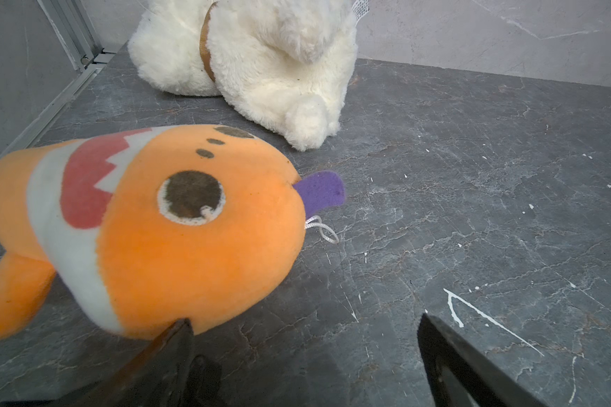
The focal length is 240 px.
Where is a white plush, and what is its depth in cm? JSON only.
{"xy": [269, 66], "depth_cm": 20.5}
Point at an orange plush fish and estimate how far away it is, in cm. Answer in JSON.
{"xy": [174, 226], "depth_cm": 8.8}
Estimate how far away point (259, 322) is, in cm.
15.1
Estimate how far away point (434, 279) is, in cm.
18.3
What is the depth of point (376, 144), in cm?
27.3
